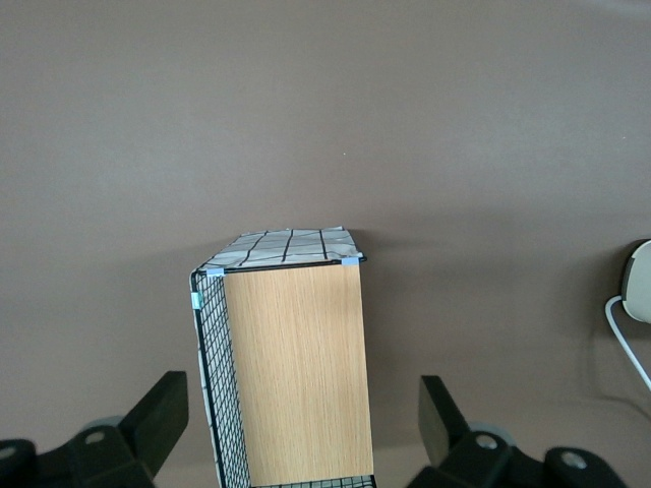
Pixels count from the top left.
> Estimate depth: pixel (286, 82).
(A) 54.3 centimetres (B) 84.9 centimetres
(A)
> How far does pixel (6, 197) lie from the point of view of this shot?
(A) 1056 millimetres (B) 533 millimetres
(B)
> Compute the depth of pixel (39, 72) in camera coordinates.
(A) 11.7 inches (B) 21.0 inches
(B)
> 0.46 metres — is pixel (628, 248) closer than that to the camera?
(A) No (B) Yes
(A)
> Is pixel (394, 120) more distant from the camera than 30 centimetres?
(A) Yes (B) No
(A)
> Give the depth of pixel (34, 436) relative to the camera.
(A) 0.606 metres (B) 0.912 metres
(A)
